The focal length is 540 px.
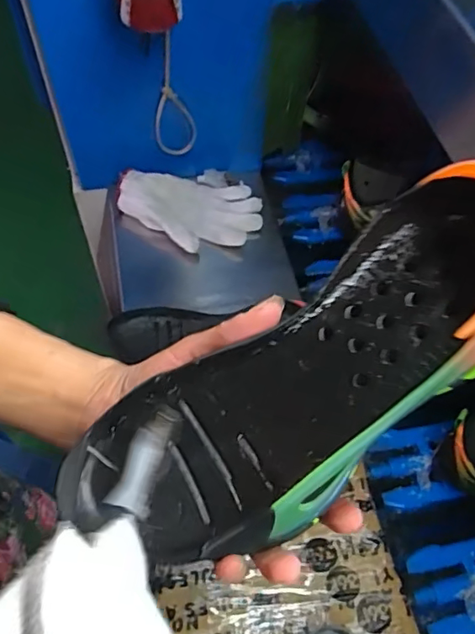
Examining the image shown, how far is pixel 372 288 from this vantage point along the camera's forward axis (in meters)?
0.252

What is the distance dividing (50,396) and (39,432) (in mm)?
23

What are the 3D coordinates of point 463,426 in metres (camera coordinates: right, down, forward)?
(0.238, 0.116, 0.549)

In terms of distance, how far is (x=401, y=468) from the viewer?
61.6 centimetres

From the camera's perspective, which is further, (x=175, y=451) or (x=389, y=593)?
(x=389, y=593)

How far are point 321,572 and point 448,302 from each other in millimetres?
387

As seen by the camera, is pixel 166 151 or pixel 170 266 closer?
pixel 166 151

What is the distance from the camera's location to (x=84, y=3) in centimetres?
66.5

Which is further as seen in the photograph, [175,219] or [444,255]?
[175,219]

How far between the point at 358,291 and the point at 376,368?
0.131 feet

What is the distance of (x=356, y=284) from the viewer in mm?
256

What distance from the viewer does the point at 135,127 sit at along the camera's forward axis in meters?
0.789

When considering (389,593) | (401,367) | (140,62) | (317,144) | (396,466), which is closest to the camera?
(401,367)

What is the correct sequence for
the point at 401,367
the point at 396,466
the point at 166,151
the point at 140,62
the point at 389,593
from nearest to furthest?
the point at 401,367
the point at 389,593
the point at 396,466
the point at 140,62
the point at 166,151

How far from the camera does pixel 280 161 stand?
0.923 meters

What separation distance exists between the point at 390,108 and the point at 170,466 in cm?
76.0

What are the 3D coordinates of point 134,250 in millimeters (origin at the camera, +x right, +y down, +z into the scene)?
(-180, -116, 970)

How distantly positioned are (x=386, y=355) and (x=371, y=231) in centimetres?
5.8

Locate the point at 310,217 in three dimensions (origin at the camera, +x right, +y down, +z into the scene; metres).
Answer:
(0.115, -0.153, 0.850)

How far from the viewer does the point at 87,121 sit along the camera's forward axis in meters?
0.789

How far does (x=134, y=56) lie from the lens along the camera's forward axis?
0.712 m

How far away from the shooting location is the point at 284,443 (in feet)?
0.818

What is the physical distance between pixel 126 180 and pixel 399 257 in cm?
60.4
